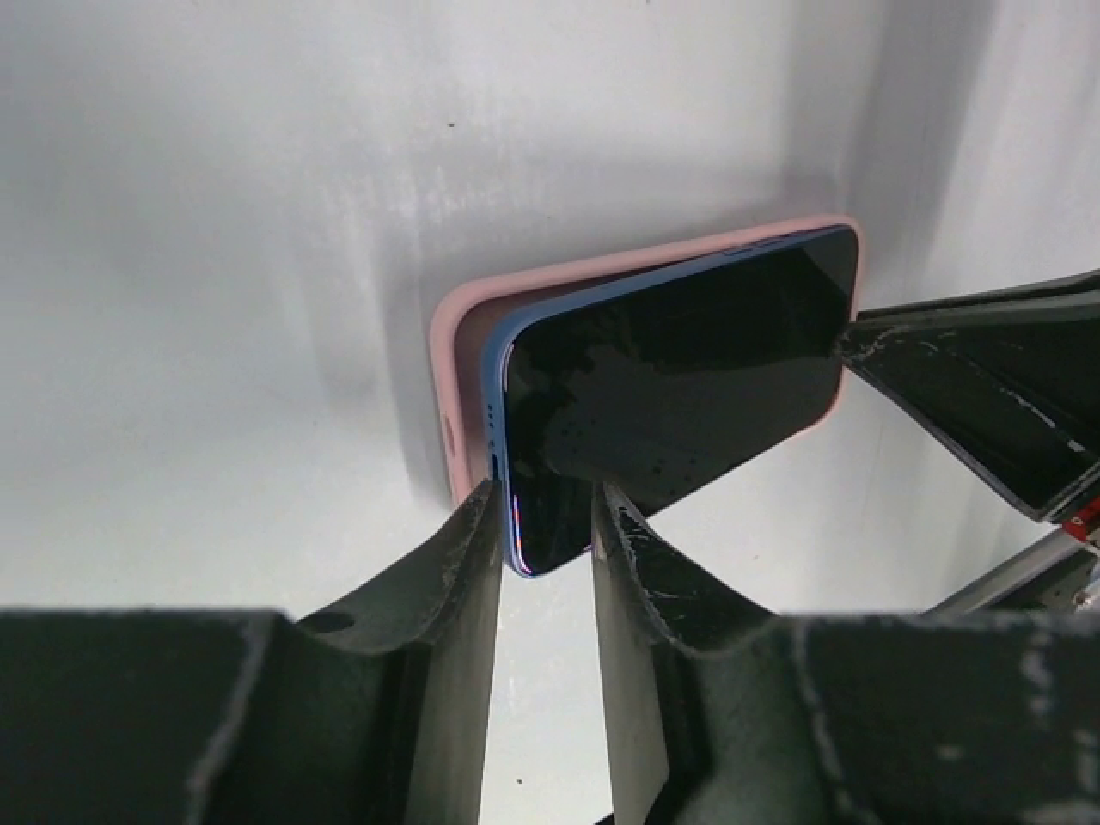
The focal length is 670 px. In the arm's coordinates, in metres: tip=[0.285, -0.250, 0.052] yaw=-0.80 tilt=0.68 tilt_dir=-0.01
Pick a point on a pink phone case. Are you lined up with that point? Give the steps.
Pink phone case: at (449, 353)
Going straight down, the gripper lands at: (511, 458)
Gap right in the image ≈ -0.007 m
Gap up in the image ≈ 0.024 m
Image right, in the arm's axes = (cos(yaw), sin(yaw)) = (cos(-0.80), sin(-0.80)) = (0.697, -0.717)
Image up, in the arm's axes = (-sin(yaw), cos(yaw)) = (0.717, 0.697)
Move = gap right × image right + gap up × image up = -0.007 × (0.697, -0.717) + 0.024 × (0.717, 0.697) = (0.012, 0.022) m
Goal = tip + move = (0.285, -0.250) + (0.012, 0.022) = (0.297, -0.228) m
Length of the move = √(0.012² + 0.022²) = 0.025 m
Lined up (within 0.02 m)? 0.025 ≥ 0.02, so no
